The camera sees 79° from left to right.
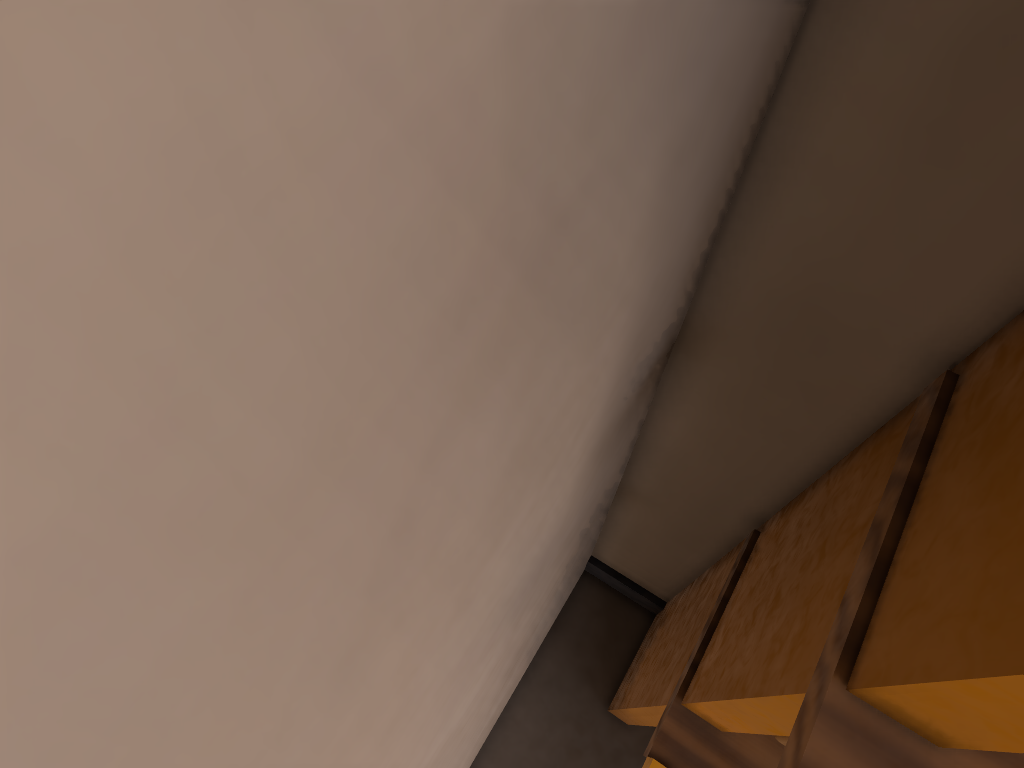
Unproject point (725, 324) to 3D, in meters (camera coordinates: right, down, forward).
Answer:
(0.228, -0.063, 0.666)

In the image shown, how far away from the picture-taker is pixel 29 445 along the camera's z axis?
7.2 cm

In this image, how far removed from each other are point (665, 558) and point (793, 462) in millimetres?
648

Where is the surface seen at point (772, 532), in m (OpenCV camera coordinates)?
(0.368, 0.210, 0.881)

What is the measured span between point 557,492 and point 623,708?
1099 mm

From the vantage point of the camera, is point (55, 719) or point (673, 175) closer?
point (55, 719)

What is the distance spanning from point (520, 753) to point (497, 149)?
1763 mm

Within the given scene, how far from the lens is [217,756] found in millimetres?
162

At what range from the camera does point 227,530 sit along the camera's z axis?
115mm

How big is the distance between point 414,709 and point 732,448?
59.7 cm

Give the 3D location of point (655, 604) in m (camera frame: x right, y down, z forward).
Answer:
(0.380, 0.584, 1.653)

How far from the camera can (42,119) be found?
57 mm

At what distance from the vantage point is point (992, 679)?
0.928ft

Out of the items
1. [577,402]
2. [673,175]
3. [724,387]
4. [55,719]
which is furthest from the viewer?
[724,387]

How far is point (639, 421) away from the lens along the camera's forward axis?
86.2cm

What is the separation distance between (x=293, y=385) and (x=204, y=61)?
0.06 meters

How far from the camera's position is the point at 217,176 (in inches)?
2.99

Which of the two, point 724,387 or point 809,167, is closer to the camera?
point 809,167

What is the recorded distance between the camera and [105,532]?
0.09 metres

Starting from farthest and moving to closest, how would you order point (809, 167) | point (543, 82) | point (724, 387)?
point (724, 387), point (809, 167), point (543, 82)

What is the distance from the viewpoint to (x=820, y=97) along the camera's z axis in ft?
1.41

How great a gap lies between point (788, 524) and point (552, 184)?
0.77 m

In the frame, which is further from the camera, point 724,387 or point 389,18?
point 724,387
